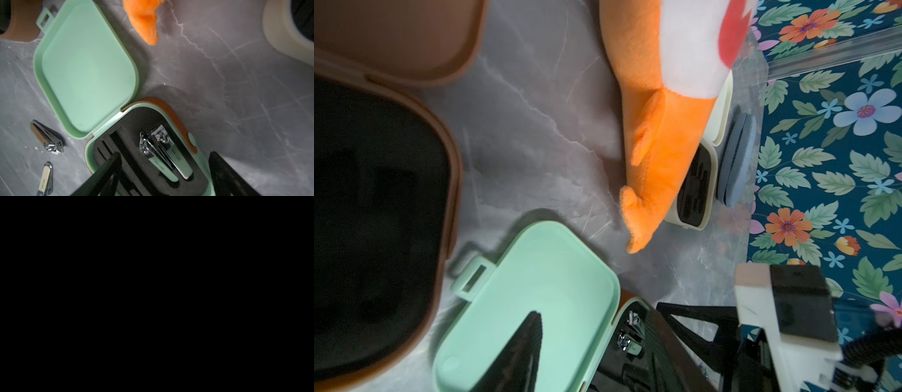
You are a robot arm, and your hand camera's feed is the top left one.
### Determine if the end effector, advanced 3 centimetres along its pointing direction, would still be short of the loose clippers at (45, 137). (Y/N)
Y.

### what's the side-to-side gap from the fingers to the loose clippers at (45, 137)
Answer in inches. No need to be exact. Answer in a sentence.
Compared with the fingertips, the loose clippers at (45, 137) sits off to the side by 6 inches to the left.

